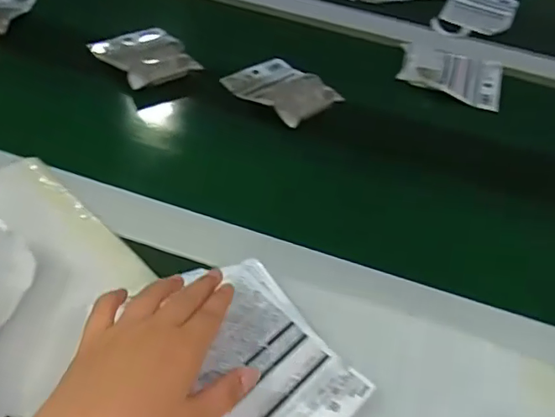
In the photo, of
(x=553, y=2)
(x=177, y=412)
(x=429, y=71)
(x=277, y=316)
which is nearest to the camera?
(x=177, y=412)

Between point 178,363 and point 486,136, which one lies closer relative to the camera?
point 178,363

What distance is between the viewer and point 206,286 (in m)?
0.375

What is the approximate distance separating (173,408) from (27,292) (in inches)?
7.34

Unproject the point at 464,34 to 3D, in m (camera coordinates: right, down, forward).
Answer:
(0.267, -0.247, 0.747)

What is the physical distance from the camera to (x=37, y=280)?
1.355 feet

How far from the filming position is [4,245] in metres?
0.396

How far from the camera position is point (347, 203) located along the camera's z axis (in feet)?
2.553

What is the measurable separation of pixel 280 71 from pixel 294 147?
0.129 meters

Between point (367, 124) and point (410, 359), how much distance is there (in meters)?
0.424

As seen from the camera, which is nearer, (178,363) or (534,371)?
(178,363)

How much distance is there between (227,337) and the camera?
38.8cm

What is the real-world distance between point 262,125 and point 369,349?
0.443 metres

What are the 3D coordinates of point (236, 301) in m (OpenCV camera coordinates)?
(-0.032, 0.072, 0.408)

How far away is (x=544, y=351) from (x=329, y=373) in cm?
18.8

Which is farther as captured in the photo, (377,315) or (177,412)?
(377,315)

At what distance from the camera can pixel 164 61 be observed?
2.063ft

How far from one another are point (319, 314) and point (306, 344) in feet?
0.129

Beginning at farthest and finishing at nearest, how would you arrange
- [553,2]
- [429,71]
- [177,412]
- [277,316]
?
[553,2] > [429,71] > [277,316] > [177,412]

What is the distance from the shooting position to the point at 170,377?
0.291 metres

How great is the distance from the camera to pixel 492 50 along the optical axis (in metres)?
0.726

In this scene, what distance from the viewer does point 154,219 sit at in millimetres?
659

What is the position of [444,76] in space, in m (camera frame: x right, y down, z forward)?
(0.215, -0.169, 0.674)
